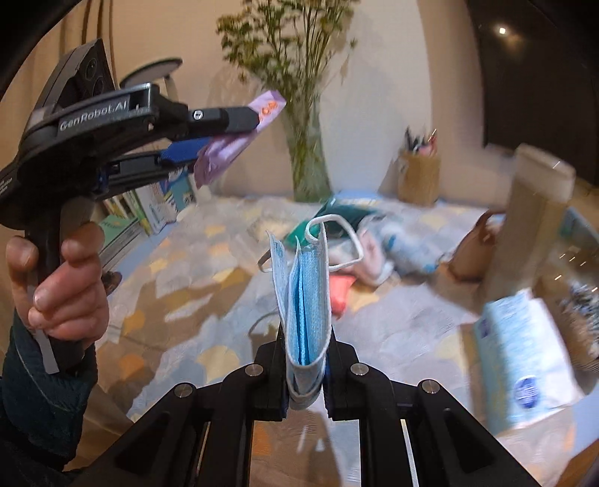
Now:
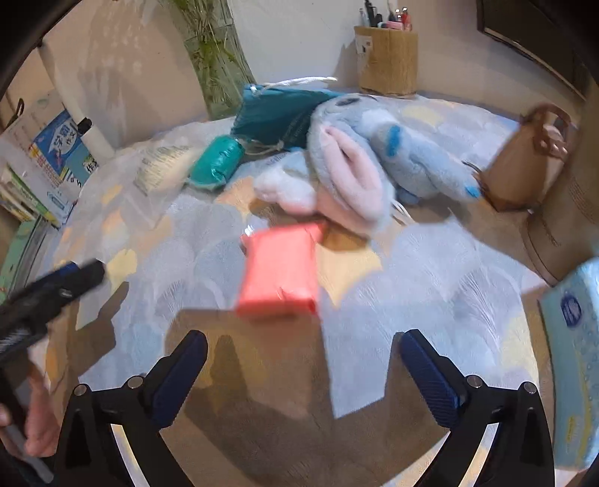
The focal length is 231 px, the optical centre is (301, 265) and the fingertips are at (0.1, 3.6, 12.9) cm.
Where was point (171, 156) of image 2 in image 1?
[276, 223]
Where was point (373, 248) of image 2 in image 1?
[376, 292]
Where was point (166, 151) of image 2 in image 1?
[274, 219]
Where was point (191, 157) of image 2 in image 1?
[289, 227]
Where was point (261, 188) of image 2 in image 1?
[328, 256]
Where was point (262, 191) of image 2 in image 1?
[329, 257]
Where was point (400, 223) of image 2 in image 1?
[395, 283]
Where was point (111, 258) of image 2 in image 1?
[219, 272]
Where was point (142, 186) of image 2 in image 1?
[255, 235]
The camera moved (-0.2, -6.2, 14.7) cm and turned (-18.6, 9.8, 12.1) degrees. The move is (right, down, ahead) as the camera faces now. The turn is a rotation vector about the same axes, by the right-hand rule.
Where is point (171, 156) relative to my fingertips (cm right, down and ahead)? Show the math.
Match in image 1: (276, 223)
Lens distortion: too large to triangulate
Estimated depth ≈ 18.1 cm
Right of the camera ≈ -12.8 cm
Down from the camera ≈ -10.7 cm
From the fingertips = (right, down, depth) - fingertips = (-12.8, -10.7, 18.1) - (0.1, 3.6, 12.9) = (-12.9, -14.3, 5.2) cm
If I closed now, would that point be between the fingertips? no
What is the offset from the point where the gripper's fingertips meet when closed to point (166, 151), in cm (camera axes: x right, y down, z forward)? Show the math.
Match in image 1: (274, 219)
Lens distortion: too large to triangulate
Estimated depth ≈ 18.1 cm
Right of the camera ≈ -13.5 cm
Down from the camera ≈ -11.3 cm
From the fingertips = (right, down, depth) - fingertips = (-13.5, -11.3, 18.1) - (0.1, 3.6, 12.9) = (-13.6, -14.9, 5.2) cm
If I closed now, would that point be between the fingertips? no
